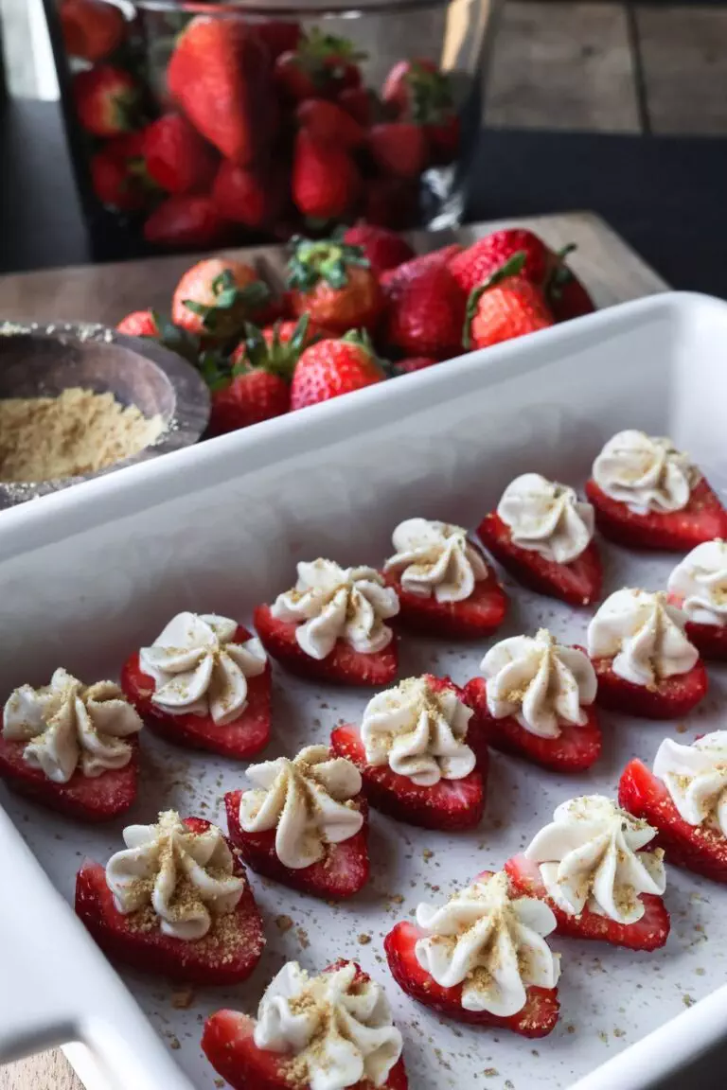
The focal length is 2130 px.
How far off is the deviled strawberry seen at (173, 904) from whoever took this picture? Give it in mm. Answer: Approx. 440mm.
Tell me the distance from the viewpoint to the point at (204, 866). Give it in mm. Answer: Approx. 450mm.
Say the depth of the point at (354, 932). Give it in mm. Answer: Approx. 459mm.
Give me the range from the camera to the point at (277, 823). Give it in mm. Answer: Approx. 461mm.
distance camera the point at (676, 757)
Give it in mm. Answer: Approx. 480mm.
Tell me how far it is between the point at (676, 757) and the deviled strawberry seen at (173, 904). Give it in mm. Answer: Approx. 120mm.
